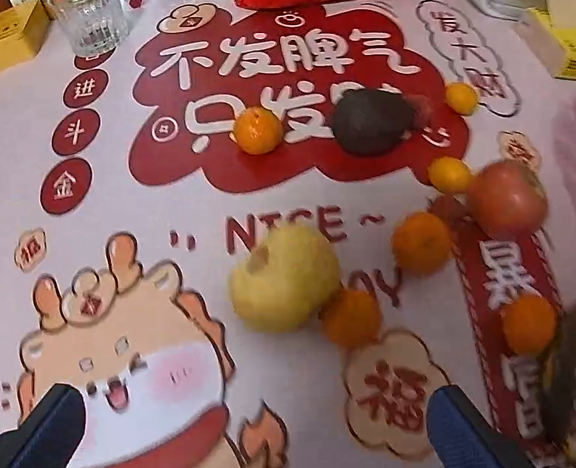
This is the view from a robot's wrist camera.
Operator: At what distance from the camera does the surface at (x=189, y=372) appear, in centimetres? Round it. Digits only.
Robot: 27
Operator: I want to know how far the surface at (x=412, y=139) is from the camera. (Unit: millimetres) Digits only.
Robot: 359
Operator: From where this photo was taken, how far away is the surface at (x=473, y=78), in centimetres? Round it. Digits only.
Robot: 40
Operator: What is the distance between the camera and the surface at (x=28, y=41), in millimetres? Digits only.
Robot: 415
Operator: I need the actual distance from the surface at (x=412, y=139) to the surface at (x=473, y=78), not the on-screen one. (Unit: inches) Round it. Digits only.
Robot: 5
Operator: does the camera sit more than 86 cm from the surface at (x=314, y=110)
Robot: no
